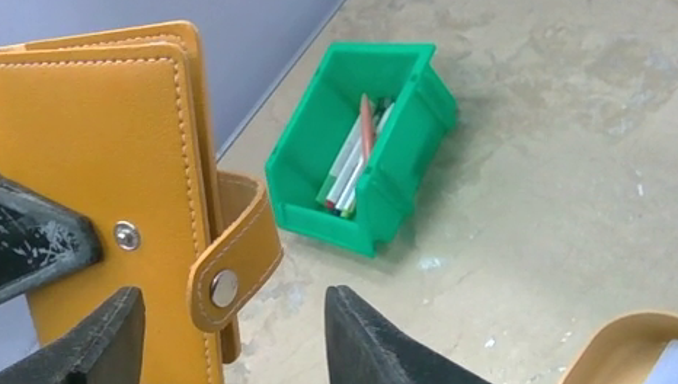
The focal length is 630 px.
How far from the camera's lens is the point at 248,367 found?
1.929 feet

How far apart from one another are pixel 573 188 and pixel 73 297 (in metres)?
0.420

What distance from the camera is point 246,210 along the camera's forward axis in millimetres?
178

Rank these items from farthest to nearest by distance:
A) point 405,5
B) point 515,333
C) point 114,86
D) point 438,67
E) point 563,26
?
point 405,5, point 438,67, point 563,26, point 515,333, point 114,86

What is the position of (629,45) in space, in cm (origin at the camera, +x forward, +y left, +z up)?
(55.0, -22.7, 11.5)

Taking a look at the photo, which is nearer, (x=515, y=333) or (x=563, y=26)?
(x=515, y=333)

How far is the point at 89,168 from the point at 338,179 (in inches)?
18.25

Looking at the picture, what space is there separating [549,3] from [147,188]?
539 millimetres

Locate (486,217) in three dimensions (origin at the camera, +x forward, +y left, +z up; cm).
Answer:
(53.8, -11.7, -2.2)

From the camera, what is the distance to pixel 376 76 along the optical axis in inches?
24.17

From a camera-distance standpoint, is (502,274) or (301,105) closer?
(502,274)

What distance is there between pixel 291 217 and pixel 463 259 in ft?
0.532

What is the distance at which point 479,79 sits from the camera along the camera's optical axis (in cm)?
61.6

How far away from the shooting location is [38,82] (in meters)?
0.162

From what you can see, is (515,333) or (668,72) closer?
(515,333)

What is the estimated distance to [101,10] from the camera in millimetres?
667

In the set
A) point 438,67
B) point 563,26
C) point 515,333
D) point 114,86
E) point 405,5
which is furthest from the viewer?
point 405,5

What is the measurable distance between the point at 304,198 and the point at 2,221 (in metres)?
0.455

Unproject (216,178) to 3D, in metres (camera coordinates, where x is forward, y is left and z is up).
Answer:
(0.165, 0.033, 0.004)

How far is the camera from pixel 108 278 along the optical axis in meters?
0.175

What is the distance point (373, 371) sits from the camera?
0.311 feet

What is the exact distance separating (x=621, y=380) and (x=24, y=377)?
0.414m

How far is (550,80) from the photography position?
573 mm
